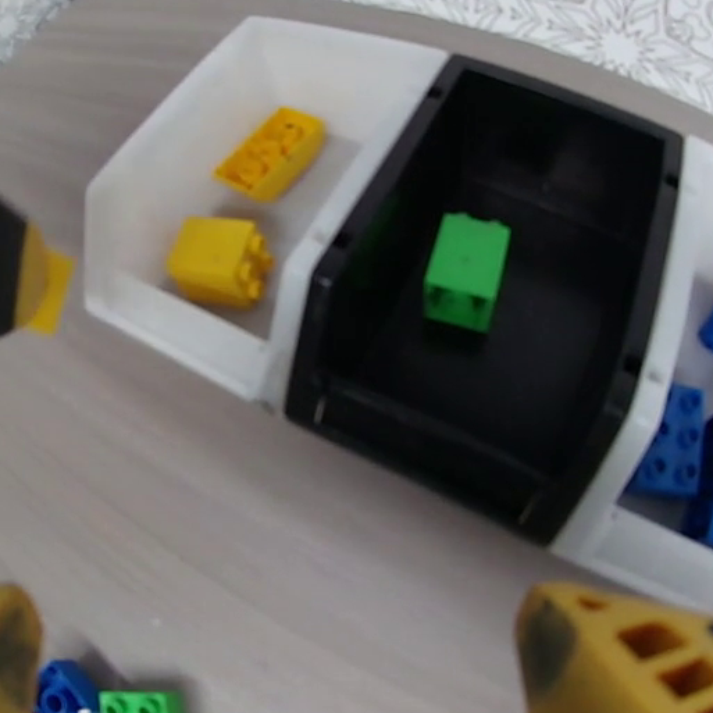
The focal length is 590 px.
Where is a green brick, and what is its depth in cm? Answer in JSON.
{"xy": [469, 252], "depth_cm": 24.5}
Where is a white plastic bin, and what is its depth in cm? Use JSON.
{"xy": [360, 82], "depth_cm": 28.7}
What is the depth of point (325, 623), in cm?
22.2
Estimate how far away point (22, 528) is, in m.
0.270
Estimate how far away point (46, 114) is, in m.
0.432
